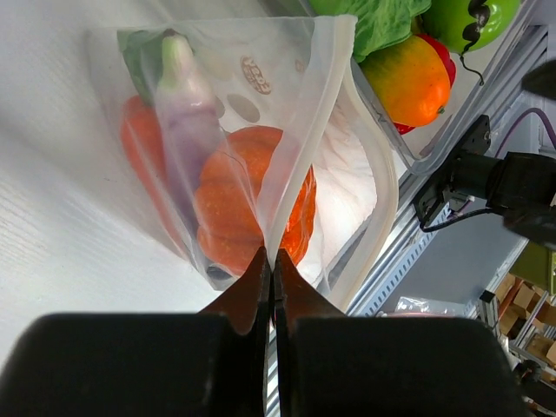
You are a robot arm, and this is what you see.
Prompt: distance camera the point at [274, 265]
(in inches) Roughly is fine. Number only.
Response: 5

Prompt: I'd like the distance from the camera to the point at [465, 50]. (in inches) Roughly is fine. Number only.
Response: 13

Prompt: At what distance from the camera does the point at [55, 263] appear in inches? Roughly is fine. Number only.
Response: 10

Prompt: The point at [4, 120] — depth in inches? Roughly is fine. Number only.
Response: 8

Prompt: How far do you reckon the point at [55, 263] is from the point at [4, 120] in inches? Roughly is fine. Number only.
Response: 4

Prompt: The point at [400, 106] or the point at [234, 228]: which one is nearer the camera?
Response: point at [234, 228]

